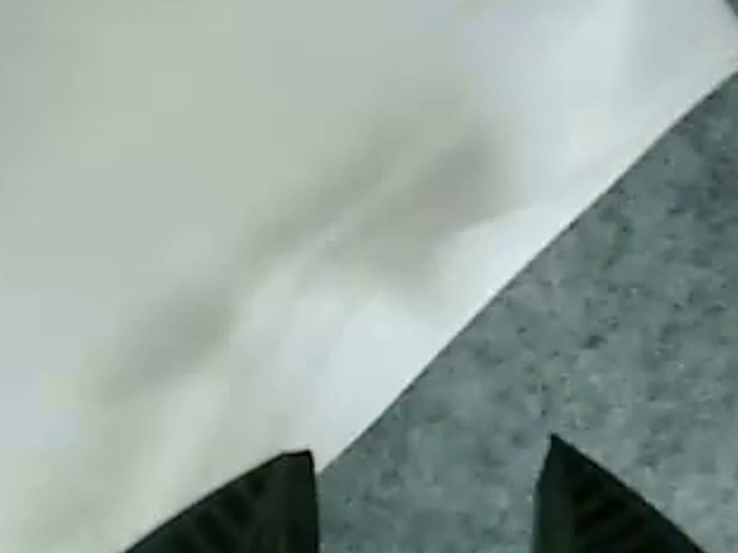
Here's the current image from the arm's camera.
Q: Is the distance from the camera to point (x=460, y=280) greater than the distance to point (x=713, y=523)? Answer yes or no.
A: No.
Q: What depth would a depth sensor at the camera report for point (x=370, y=50)? Reply in plain English.
A: Relative to the camera, point (x=370, y=50) sits at a depth of 12.9cm.
Q: Please tell me the depth of point (x=138, y=86) as seen from the camera. Reply in plain English.
A: Along the camera's viewing axis, point (x=138, y=86) is 13.1cm out.
